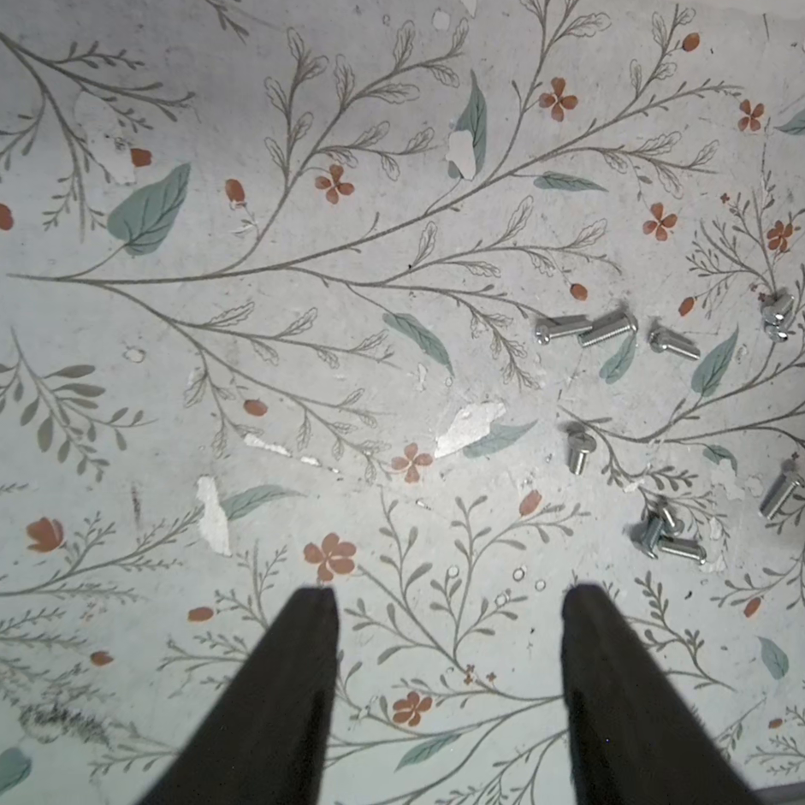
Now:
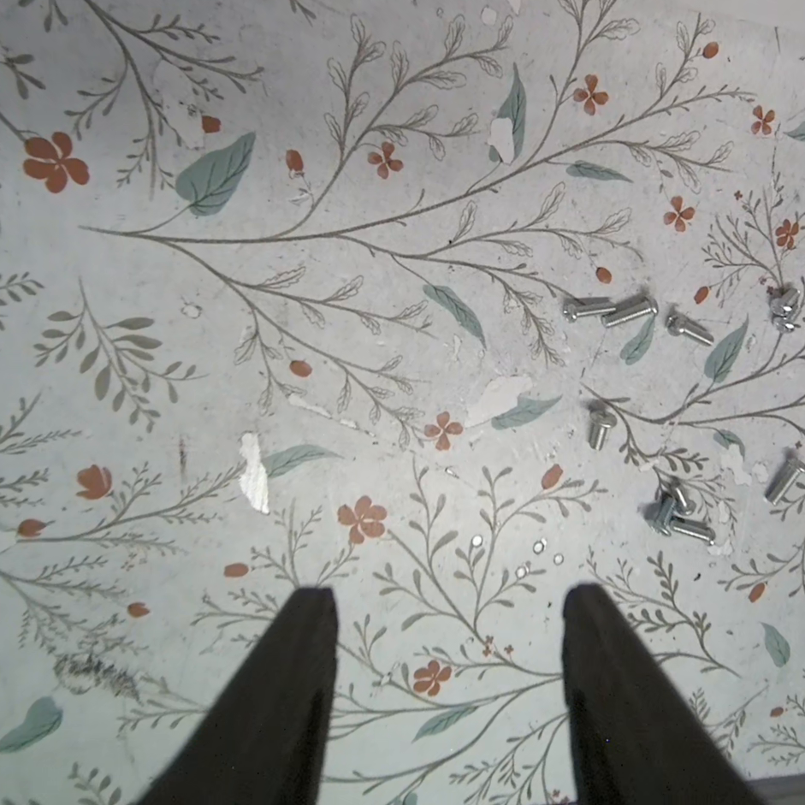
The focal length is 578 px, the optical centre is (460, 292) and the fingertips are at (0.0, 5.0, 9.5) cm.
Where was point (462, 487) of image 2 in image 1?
[434, 518]
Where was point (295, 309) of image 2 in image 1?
[245, 346]
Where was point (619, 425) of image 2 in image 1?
[600, 446]
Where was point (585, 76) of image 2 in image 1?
[551, 79]
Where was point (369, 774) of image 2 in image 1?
[351, 804]
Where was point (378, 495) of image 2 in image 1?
[346, 532]
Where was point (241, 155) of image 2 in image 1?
[176, 188]
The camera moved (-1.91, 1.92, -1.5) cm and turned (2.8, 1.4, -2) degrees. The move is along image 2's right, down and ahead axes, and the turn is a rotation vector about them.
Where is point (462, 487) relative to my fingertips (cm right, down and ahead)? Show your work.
In image 1: (434, 518)
Lens distortion: small
Corrected for the turn = (434, 518) rotated by (-2.8, -1.4, 2) degrees = (411, 550)
Shift in y = 550 − 487 = 63 px
Pixels from centre = 550 − 292 = 258 px
Depth = (focal length × move down − pixels from centre × move ahead) ÷ shift = (578 × 1.92 − 258 × (-1.5)) ÷ 63 = (1109.76 − (-387)) ÷ 63 = 1496.76 ÷ 63 = 23.8 cm
Right of the camera ≈ 0.1 cm
Down from the camera ≈ 7.5 cm
Offset = (right, down, depth) − fingertips = (0.1, 7.5, 23.8) − (0.0, 5.0, 9.5) = (0.1, 2.5, 14.3) cm
Between the fingers? no
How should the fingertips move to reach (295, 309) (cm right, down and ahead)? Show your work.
In image 1: (245, 346)
Lens distortion: small
Corrected for the turn = (245, 346) rotated by (-2.8, -1.4, 2) degrees = (225, 367)
Shift in x = 225 − 295 = -70 px
Pixels from centre = 225 − 460 = -235 px
Depth = (focal length × move right − pixels from centre × move ahead) ÷ shift = (578 × (-1.91) − (-235) × (-1.5)) ÷ (-70) = (-1103.98 − 352.5) ÷ (-70) = -1456.48 ÷ (-70) = 20.8 cm
Right of the camera = (x − centre x) × depth ÷ focal length = (295 − 460) × 20.8 ÷ 578 = -5.9 cm
Down from the camera = (y − centre y) × depth ÷ focal length = (309 − 292) × 20.8 ÷ 578 = 0.6 cm
Offset = (right, down, depth) − fingertips = (-5.9, 0.6, 20.8) − (0.0, 5.0, 9.5) = (-5.9, -4.4, 11.3) cm
Between the fingers? no
